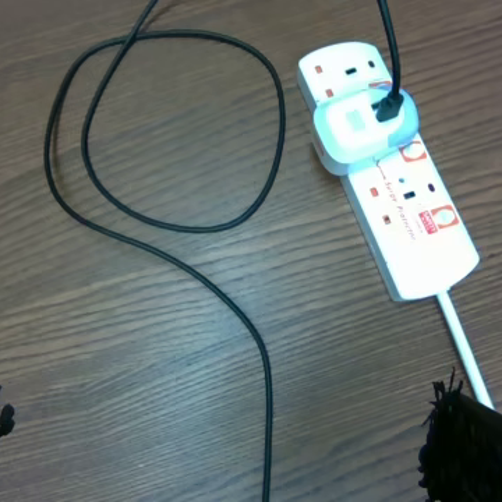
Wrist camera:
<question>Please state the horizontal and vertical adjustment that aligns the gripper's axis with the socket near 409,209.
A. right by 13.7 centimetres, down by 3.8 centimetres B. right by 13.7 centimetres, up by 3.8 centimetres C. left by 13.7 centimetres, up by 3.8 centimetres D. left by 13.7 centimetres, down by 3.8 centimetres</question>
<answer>A</answer>
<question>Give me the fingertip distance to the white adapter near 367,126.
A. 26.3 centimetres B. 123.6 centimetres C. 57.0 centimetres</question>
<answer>A</answer>
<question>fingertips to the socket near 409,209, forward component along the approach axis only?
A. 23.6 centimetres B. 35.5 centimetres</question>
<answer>A</answer>
